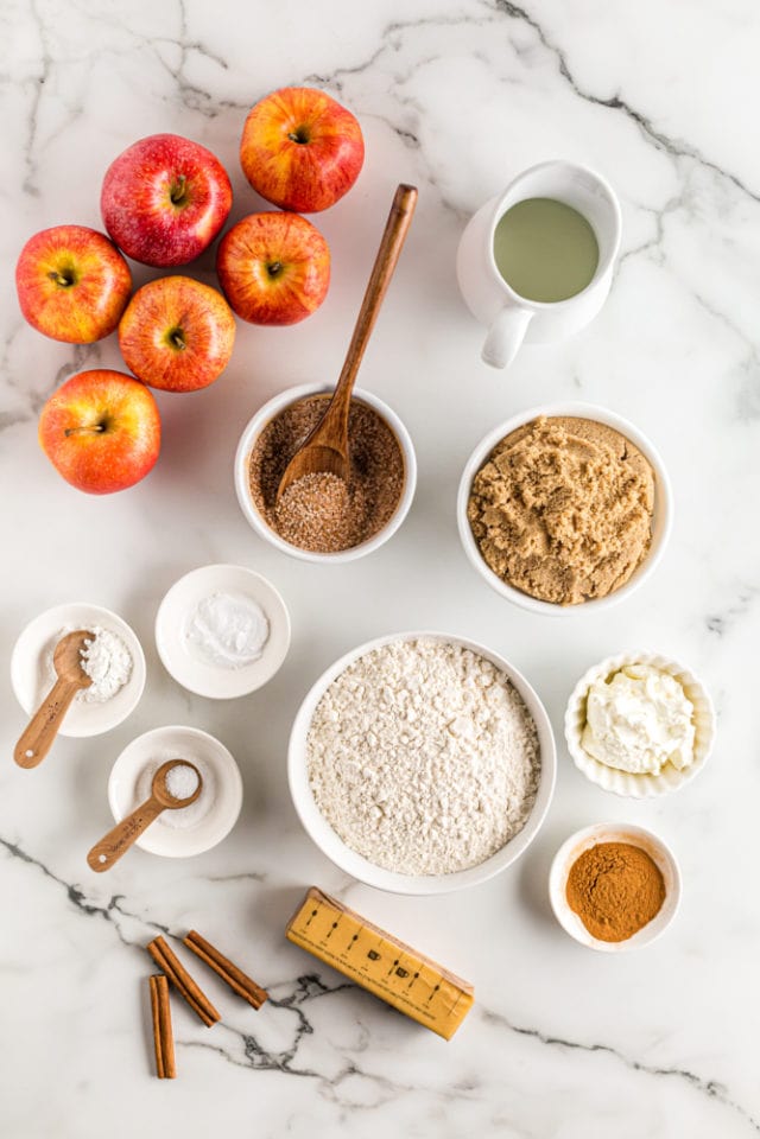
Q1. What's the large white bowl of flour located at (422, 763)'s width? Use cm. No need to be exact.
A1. 16 centimeters

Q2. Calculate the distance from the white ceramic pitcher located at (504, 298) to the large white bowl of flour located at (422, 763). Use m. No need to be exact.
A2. 0.28 meters

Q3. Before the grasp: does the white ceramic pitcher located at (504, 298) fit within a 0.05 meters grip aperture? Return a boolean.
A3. false

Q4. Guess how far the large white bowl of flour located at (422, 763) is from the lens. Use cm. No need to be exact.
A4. 86 centimeters

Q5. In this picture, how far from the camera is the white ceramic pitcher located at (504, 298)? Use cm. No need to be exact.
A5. 83 centimeters

